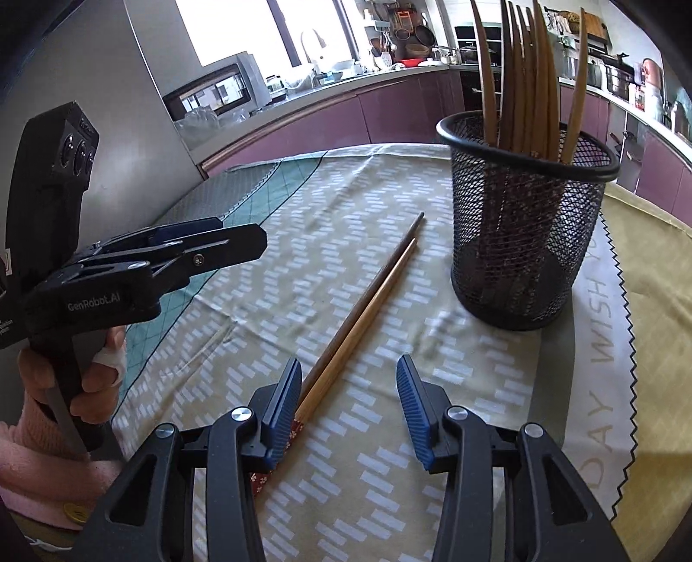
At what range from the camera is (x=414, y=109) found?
1.239 m

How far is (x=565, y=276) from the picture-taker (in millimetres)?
94

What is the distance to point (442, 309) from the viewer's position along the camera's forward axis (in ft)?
0.488

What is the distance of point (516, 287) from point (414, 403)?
7.4cm

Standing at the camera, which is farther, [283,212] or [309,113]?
[309,113]

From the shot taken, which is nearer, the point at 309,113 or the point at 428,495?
the point at 428,495

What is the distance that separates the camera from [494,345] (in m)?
0.125

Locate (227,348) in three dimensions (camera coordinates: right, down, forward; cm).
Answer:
(-8.6, 3.5, 17.4)

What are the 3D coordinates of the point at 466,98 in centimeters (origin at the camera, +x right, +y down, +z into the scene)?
(94.7, -161.1, 151.7)

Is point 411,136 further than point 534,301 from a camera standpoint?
Yes

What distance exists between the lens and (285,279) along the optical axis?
0.204 m

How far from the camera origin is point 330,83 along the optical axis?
1.226 m

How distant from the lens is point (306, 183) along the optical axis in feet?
1.022

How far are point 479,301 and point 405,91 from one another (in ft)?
5.014

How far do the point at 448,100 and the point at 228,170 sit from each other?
2.024 metres

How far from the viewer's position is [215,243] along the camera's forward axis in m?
0.106

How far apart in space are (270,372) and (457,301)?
4.75 inches

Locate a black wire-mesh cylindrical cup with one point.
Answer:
(526, 216)
